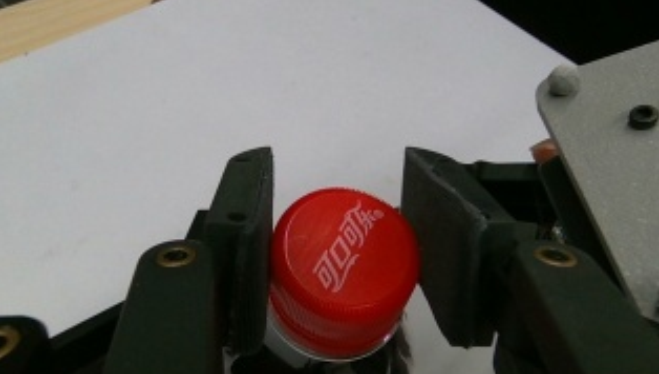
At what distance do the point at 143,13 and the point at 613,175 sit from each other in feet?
1.312

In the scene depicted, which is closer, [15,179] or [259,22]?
[15,179]

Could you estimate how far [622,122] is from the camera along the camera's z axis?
0.094m

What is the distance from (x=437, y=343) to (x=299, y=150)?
0.162m

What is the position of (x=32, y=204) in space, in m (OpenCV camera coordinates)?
(-0.191, 0.012, 0.282)

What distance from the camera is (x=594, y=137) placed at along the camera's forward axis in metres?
0.095

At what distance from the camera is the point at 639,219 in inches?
3.30

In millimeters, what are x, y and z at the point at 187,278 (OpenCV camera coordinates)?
(-22, 14, 68)

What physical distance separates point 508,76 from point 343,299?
37.5 centimetres

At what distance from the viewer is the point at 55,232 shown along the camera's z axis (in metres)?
0.276

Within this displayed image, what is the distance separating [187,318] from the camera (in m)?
0.060

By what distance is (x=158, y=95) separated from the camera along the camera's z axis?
0.344 meters

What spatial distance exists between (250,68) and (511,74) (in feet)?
0.773

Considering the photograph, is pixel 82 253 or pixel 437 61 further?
pixel 437 61

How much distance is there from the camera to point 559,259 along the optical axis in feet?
0.246

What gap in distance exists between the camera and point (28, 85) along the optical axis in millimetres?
329

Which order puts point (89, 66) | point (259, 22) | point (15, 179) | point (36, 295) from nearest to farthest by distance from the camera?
point (36, 295), point (15, 179), point (89, 66), point (259, 22)

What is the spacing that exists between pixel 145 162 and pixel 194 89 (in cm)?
7.6

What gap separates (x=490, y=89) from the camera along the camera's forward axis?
407 mm

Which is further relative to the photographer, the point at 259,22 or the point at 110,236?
the point at 259,22

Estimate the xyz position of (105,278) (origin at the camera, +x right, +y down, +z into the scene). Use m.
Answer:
(-0.134, 0.055, 0.266)

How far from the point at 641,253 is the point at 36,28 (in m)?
0.440

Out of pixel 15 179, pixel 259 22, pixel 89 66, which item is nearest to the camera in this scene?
pixel 15 179
